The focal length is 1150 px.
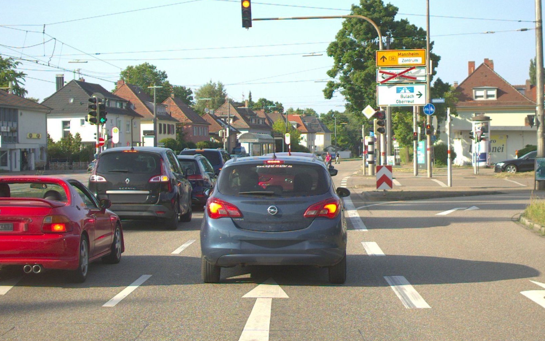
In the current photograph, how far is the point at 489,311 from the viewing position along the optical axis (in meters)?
11.2

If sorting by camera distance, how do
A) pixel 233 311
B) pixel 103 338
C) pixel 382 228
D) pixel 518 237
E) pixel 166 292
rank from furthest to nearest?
1. pixel 382 228
2. pixel 518 237
3. pixel 166 292
4. pixel 233 311
5. pixel 103 338

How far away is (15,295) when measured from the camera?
1213 cm

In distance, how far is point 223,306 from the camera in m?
11.4

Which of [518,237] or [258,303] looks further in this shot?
[518,237]

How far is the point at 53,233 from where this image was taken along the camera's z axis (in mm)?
12600

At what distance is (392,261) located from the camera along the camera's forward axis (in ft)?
53.3

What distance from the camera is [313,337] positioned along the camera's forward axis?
9.50 meters

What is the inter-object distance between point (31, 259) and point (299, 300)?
3041 mm

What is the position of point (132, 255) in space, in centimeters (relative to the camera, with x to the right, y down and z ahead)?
(-205, 123, 1688)

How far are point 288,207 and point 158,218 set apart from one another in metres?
10.4

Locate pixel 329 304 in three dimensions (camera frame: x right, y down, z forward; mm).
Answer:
(573, 1342, 11642)

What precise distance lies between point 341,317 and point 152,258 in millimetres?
6166

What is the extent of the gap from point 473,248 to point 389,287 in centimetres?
573

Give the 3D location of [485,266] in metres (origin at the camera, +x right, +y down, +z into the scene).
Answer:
(2.92, 1.31, 15.78)

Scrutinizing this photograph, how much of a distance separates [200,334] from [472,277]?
18.5 ft

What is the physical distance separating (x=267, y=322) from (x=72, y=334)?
1743 millimetres

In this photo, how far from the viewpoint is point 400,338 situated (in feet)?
31.5

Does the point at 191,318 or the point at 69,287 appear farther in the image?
the point at 69,287

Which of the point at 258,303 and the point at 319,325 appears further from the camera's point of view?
the point at 258,303

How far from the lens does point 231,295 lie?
1232cm

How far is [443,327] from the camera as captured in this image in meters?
10.2

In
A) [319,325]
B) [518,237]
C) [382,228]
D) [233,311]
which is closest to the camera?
[319,325]
